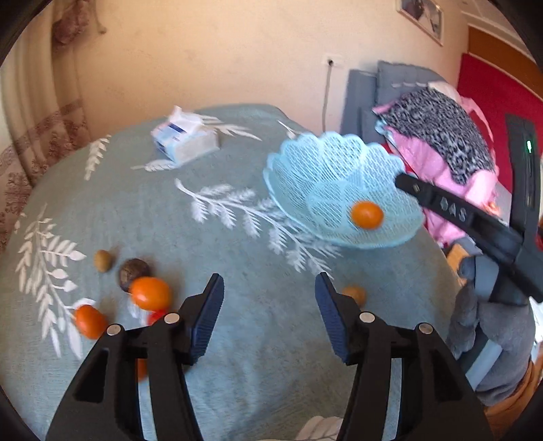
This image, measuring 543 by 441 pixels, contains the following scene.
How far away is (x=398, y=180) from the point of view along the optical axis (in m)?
0.170

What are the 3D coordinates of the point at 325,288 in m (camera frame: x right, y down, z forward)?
(0.028, 0.033, 0.099)

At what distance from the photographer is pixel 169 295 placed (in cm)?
17.6

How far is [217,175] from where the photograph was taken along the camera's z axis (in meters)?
0.328

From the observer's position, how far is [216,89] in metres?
0.946

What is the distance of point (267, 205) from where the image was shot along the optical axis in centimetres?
28.7

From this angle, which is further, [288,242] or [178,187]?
[178,187]

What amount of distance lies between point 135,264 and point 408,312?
0.303 m

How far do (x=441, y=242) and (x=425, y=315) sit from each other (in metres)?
1.089

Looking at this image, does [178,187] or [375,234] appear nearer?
[375,234]

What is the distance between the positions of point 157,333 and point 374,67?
6.303 ft

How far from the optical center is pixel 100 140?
38.8cm

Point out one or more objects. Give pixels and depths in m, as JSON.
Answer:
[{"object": "light blue lattice basket", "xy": [288, 189], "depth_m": 0.283}, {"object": "tissue pack", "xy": [185, 140], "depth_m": 0.322}, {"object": "teal tablecloth", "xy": [237, 339], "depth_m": 0.168}]

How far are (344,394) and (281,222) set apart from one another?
0.211 meters

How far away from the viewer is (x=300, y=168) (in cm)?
30.9

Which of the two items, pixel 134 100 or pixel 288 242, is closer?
pixel 288 242

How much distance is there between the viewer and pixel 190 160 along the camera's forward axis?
1.151 ft

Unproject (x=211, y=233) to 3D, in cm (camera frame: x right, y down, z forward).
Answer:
(-7.1, 1.1, 25.0)
